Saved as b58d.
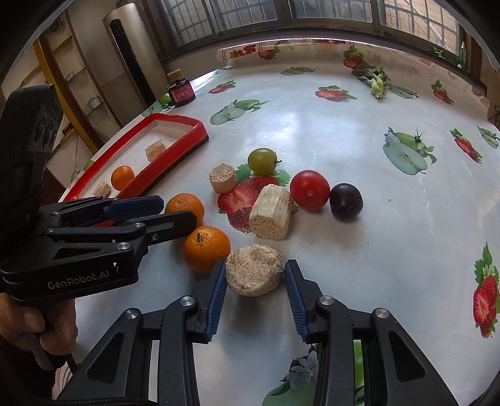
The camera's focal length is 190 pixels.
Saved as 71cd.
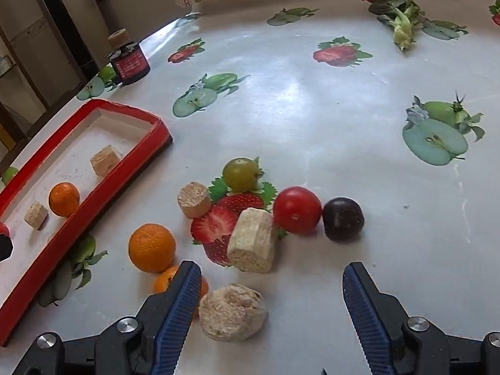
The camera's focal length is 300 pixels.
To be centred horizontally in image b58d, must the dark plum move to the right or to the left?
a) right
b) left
b

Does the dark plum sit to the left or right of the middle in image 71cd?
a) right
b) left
a

